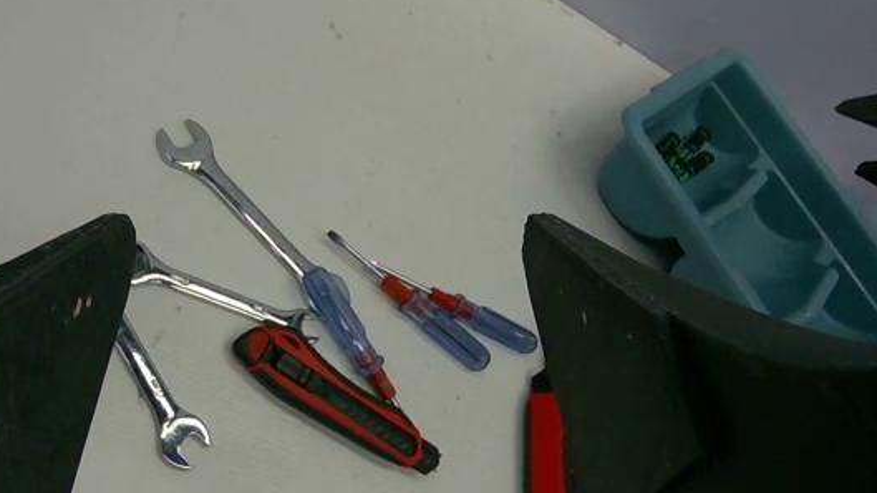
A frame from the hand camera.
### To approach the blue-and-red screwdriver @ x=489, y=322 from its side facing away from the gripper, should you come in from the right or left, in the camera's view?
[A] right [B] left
[A] right

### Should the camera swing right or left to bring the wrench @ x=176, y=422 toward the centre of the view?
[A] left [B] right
[A] left

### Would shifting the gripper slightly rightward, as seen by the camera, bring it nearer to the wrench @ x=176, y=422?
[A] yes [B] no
[B] no

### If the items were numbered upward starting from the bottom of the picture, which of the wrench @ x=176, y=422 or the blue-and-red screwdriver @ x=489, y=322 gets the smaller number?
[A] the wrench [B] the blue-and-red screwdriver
[A] the wrench

